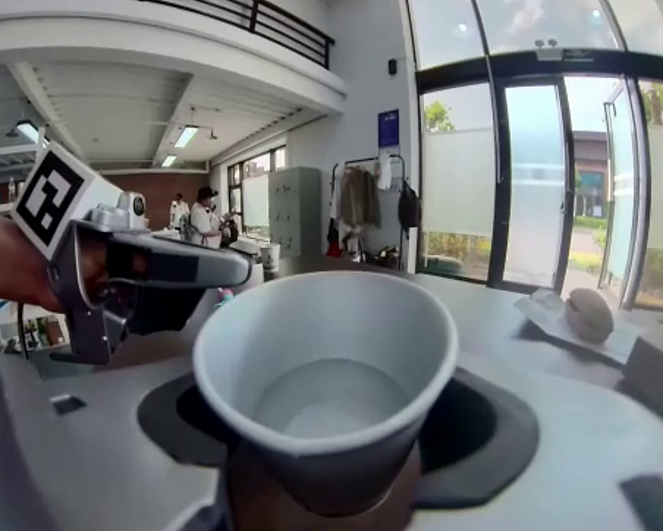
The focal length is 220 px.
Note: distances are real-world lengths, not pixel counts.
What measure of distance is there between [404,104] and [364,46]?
3.938 feet

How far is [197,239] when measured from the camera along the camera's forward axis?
252.5 centimetres

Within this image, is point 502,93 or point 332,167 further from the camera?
point 332,167

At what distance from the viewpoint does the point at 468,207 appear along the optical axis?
2236 millimetres

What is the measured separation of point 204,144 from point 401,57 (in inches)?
189.24

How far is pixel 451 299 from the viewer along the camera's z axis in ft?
1.628

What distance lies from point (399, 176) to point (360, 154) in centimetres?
71.5

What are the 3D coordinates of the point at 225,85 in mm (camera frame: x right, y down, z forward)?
(-1414, -2316, 2157)

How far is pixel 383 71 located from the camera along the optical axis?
2.127m

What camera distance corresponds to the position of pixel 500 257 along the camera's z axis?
2.084 meters

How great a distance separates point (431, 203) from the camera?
252.7 cm

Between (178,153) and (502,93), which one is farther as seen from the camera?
(178,153)

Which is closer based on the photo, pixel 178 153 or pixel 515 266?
pixel 515 266

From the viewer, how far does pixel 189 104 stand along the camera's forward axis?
8.132ft

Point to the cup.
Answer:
(324,357)

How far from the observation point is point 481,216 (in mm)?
2158

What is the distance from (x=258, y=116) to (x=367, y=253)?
10.221 ft

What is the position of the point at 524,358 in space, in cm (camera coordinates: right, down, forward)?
(29.5, 15.2, 26.8)
